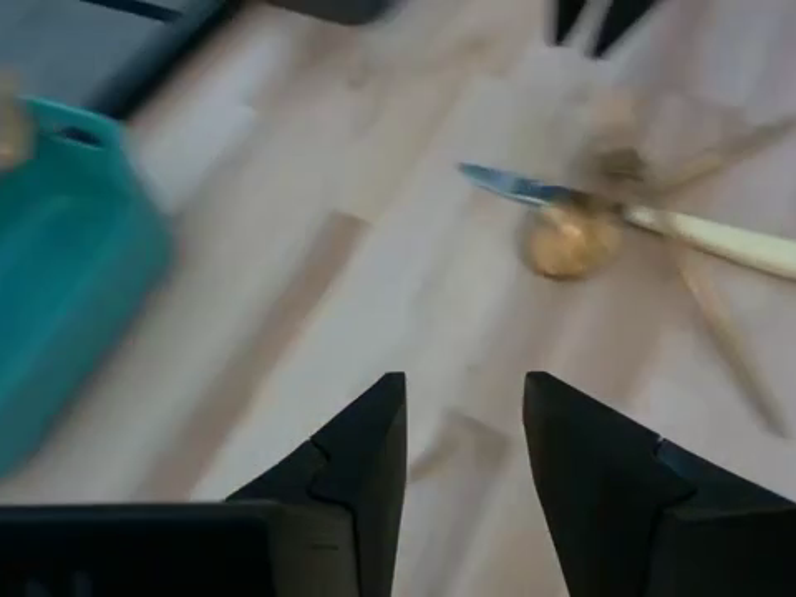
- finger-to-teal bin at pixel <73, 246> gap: 34 cm.
